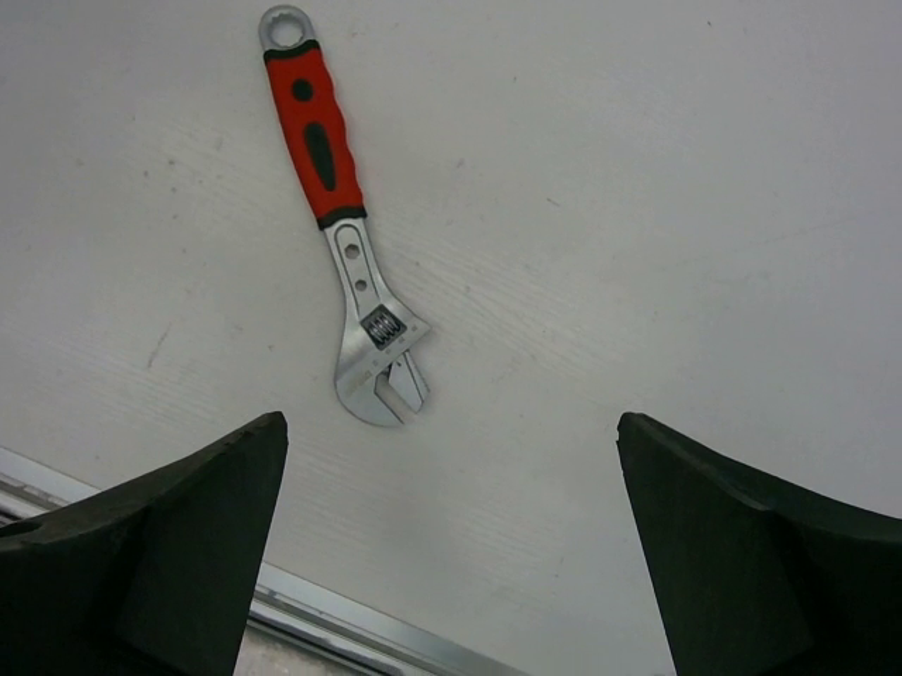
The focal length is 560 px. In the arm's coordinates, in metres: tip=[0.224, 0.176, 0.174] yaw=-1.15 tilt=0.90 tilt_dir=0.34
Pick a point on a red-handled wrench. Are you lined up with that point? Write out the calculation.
Red-handled wrench: pixel (384, 330)
Going straight down, the gripper lands at: (422, 400)
Error right in the picture ≈ -0.021 m
Error up in the picture ≈ 0.040 m
Picture right, in the arm's axes = (cos(yaw), sin(yaw)) = (cos(-1.15), sin(-1.15)) = (0.408, -0.913)
Picture up, in the arm's axes = (-sin(yaw), cos(yaw)) = (0.913, 0.408)
Move = error right · picture right + error up · picture up = -0.021 · (0.408, -0.913) + 0.040 · (0.913, 0.408) = (0.028, 0.035) m
Goal = tip + move = (0.224, 0.176) + (0.028, 0.035) = (0.252, 0.211) m
Distance to move = √(0.028² + 0.035²) = 0.045 m
Lined up (within 0.02 m)? 0.045 ≥ 0.02, so no
